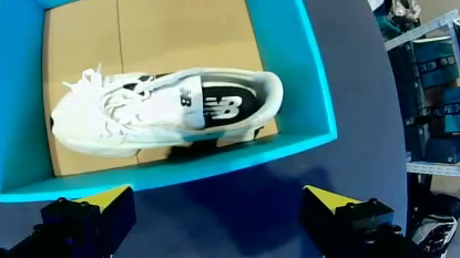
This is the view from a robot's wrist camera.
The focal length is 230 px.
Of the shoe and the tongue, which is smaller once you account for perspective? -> tongue
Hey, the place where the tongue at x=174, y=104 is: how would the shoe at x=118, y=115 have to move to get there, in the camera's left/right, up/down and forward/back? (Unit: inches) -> right: 2.5, up: 0.5, back: 0.2
